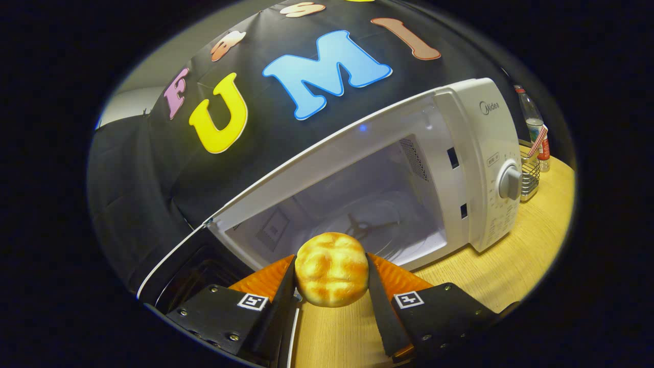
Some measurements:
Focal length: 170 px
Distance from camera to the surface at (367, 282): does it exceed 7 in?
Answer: No.
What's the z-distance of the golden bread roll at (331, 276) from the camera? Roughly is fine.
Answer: Maybe 4 in.
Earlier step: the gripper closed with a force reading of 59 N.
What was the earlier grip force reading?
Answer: The earlier grip force reading was 59 N.
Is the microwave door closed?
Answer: No, it's open.
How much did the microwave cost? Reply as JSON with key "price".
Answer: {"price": "can't tell from the photo"}
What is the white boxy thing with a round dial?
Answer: A microwave oven.
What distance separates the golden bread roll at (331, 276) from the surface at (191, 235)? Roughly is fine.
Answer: About 6 in, straight-line.
